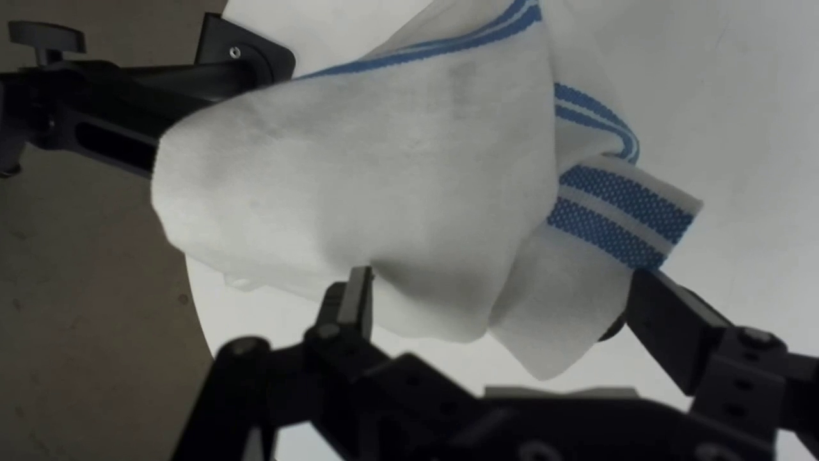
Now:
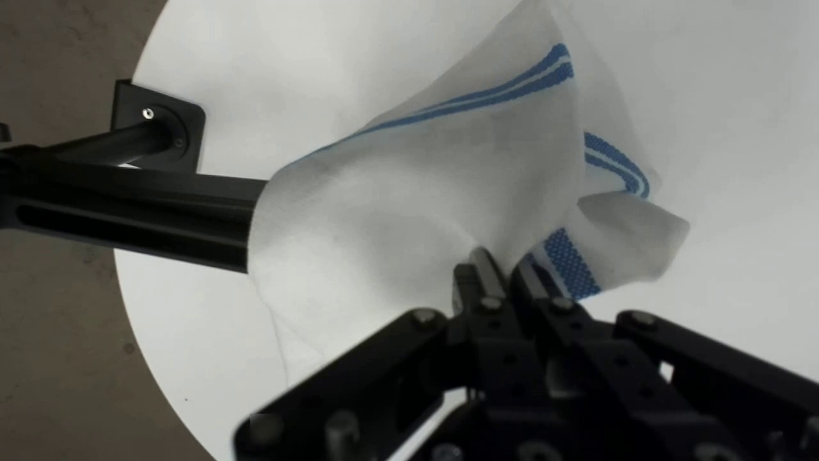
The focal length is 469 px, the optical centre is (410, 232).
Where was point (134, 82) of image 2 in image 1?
[224, 16]
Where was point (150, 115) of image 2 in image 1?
[236, 54]
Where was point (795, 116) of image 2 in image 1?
out of view
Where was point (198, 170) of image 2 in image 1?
hidden
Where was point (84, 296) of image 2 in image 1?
[148, 241]
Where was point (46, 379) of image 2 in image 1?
[105, 315]
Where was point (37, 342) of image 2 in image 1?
[102, 279]
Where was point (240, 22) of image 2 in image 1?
out of view
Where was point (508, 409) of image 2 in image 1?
on the gripper
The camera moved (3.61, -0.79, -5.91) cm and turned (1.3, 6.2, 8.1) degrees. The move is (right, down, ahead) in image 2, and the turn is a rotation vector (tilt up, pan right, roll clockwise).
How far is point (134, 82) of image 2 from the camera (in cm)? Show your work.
Same point in image 1: (224, 16)
Lens distortion: small
Corrected for the turn = (224, 16) rotated by (-1.3, -6.2, -8.1) degrees = (135, 51)
Disparity in y = 51 − 82 = -31 px
Pixels from centre = 51 − 232 = -181 px
Depth = (focal length × move down − pixels from centre × move ahead) / disparity = (469 × (-0.79) − (-181) × (-5.91)) / (-31) = (-370.51 − 1069.71) / (-31) = -1440.22 / (-31) = 46.5 cm
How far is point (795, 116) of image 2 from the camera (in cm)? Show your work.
Same point in image 1: out of view, so can't triangulate
Depth ≈ 45.6 cm
